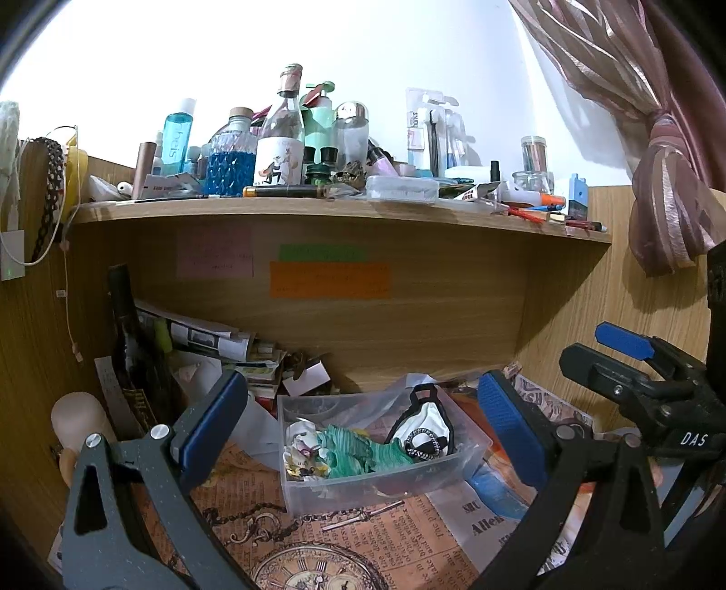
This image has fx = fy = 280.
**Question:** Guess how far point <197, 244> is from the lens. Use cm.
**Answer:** 41.0

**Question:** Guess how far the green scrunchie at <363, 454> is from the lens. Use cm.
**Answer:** 28.1

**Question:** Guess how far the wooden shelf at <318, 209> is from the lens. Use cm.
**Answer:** 23.4

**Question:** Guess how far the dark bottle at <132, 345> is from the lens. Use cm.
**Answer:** 22.0

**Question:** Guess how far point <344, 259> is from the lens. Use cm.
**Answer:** 46.7

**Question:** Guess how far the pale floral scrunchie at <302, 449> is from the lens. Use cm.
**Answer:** 26.9

